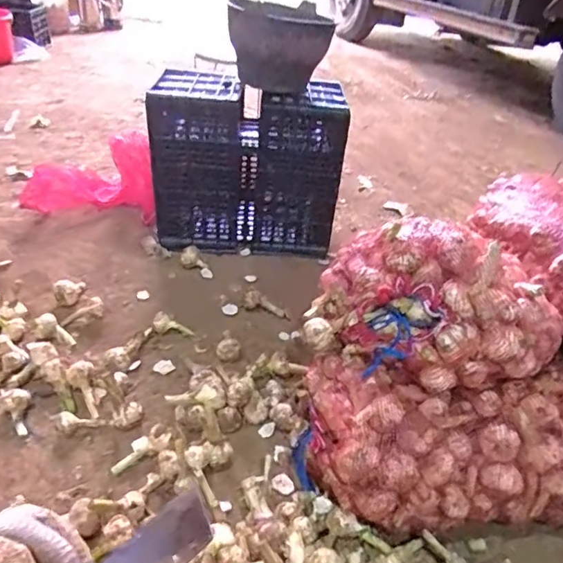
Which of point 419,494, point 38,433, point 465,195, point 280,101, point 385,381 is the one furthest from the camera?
point 465,195

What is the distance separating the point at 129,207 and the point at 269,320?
2.143 ft

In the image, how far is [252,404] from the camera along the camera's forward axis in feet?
3.26

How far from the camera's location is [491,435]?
752 millimetres

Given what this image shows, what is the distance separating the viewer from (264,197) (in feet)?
4.73

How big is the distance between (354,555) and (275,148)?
989mm

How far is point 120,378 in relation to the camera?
1.03 metres

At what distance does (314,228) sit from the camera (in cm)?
148.6

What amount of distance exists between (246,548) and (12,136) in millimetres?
1832

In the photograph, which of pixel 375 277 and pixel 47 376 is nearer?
pixel 375 277

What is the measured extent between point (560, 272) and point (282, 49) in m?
0.82

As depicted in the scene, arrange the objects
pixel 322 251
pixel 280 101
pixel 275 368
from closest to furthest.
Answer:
1. pixel 275 368
2. pixel 280 101
3. pixel 322 251

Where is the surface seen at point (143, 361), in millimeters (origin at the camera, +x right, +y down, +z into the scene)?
(-303, 176, 1117)

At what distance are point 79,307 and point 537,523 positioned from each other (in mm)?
1055

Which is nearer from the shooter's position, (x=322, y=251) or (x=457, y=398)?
(x=457, y=398)

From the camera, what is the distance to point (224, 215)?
1.46 meters

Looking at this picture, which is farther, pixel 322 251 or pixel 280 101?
pixel 322 251

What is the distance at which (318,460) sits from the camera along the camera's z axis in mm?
793

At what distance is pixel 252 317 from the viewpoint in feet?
4.18

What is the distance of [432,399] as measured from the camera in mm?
809

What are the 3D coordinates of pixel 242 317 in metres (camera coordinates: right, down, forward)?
(-0.098, 0.090, 1.277)

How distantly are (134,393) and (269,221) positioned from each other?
2.100 ft

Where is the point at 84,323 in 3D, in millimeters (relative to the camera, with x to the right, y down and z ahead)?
(-459, 99, 1195)
